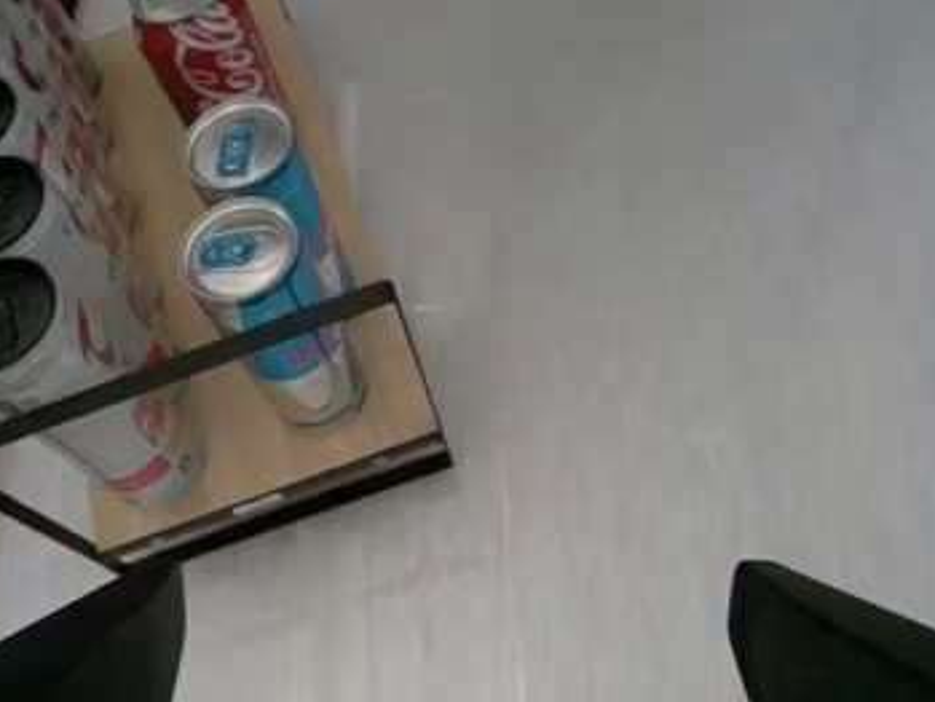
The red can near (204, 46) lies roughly 43.1 cm from the fingertips.
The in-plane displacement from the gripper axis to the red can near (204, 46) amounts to 9.9 cm to the left and 9.8 cm up.
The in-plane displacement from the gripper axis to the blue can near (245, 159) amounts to 6.6 cm to the left and 4.3 cm up.
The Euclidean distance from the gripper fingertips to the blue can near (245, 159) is 31.6 cm.
